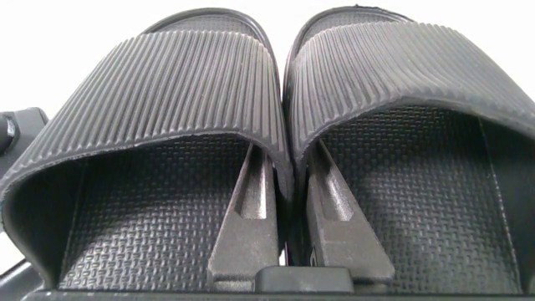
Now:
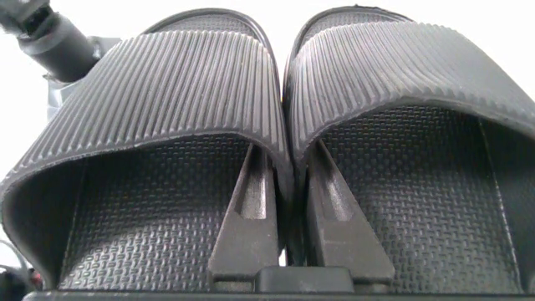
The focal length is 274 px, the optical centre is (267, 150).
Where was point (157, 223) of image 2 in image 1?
moved
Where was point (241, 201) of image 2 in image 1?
on the gripper
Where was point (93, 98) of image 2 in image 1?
on the gripper
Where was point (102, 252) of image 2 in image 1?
moved
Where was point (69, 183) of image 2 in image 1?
on the gripper
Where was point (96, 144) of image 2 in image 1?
on the gripper
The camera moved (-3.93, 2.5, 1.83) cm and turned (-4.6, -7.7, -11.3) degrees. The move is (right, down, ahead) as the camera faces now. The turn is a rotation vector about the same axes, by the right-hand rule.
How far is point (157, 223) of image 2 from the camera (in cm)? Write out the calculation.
Match in image 1: it moved, so can't triangulate
Depth: about 10.1 cm
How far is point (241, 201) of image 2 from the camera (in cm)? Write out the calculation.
Match in image 1: it moves with the camera, so can't triangulate
Depth: about 7.2 cm
